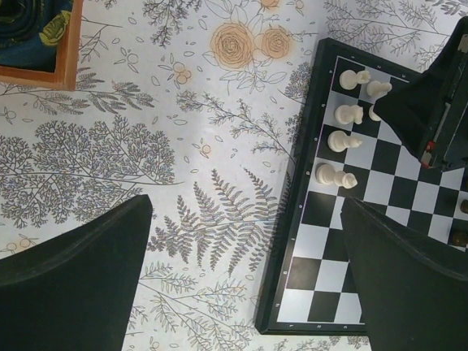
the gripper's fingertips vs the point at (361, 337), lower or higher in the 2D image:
higher
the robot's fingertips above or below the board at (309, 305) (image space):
above
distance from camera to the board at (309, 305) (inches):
13
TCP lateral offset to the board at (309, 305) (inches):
2 to the right
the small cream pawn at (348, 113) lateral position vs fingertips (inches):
3 to the right
